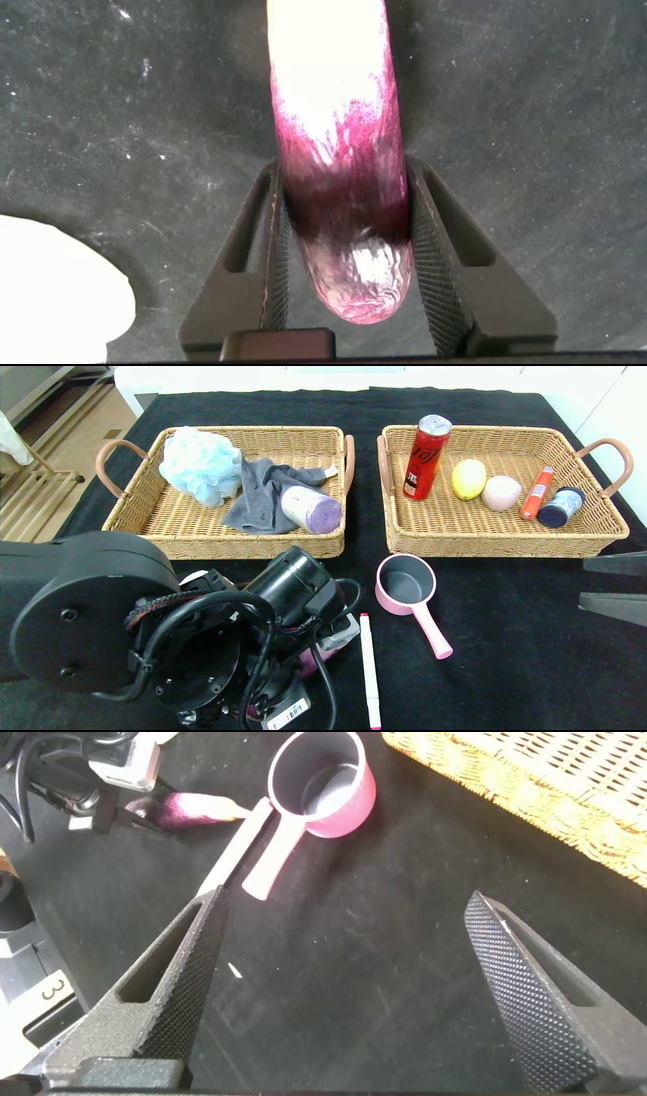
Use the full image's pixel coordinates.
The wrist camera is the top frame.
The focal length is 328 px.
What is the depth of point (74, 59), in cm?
10.1
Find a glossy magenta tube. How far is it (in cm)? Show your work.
Position in the image: (338, 151)
Edges: (280, 166), (403, 152)
Apparent size = sqrt((403 - 280)^2 + (166 - 152)^2) = 124 px
Actual size: about 3.7 cm
Depth = focal length * actual size / apparent size = 328 * 3.7 / 124 = 9.8 cm
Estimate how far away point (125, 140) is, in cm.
11.6
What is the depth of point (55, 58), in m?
0.101
